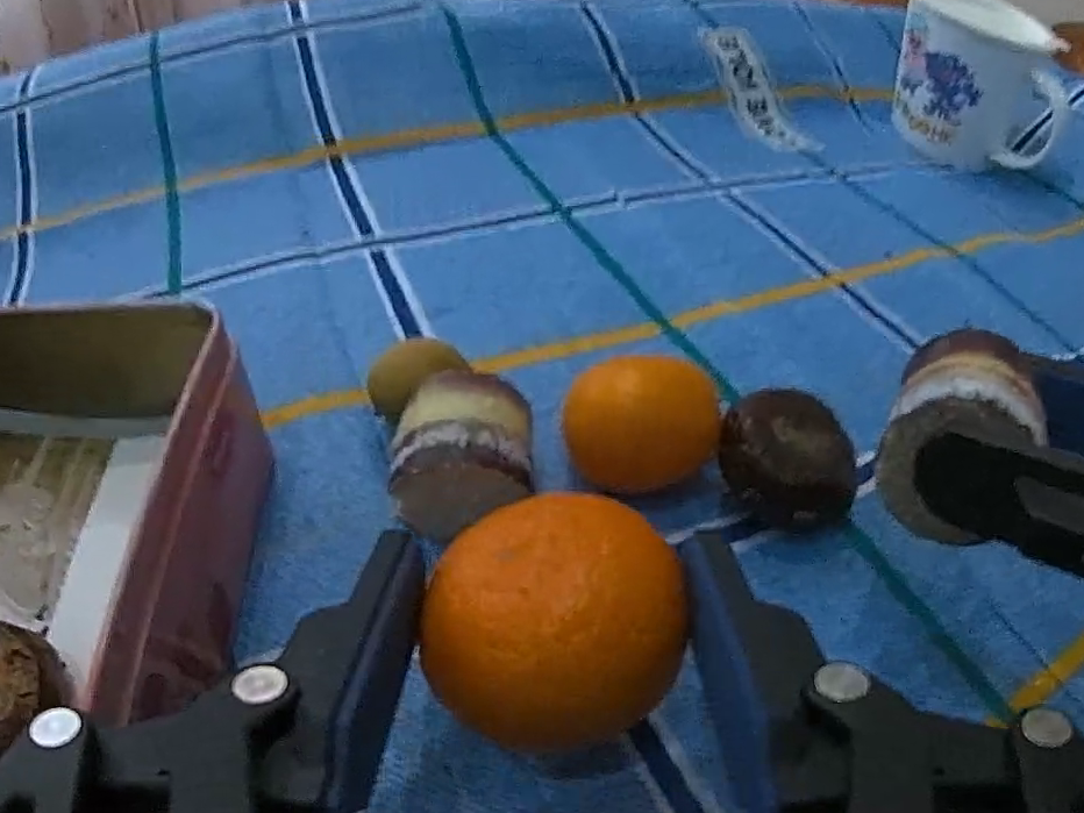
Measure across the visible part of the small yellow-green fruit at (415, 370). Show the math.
True span ≈ 2.6 cm
Opposite edges: (368, 401), (451, 347)
Apparent span = √((451 − 368)² + (401 − 347)²) = 99 px
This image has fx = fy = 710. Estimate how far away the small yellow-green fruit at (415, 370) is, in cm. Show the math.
Distance = focal length × true span ÷ apparent span = 710 × 2.6 ÷ 99 = 18.6 cm
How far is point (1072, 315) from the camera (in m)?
0.248
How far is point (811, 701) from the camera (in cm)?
7.3
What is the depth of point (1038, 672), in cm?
13.5
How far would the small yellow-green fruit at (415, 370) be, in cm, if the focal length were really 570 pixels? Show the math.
Distance = focal length × true span ÷ apparent span = 570 × 2.6 ÷ 99 = 15.0 cm
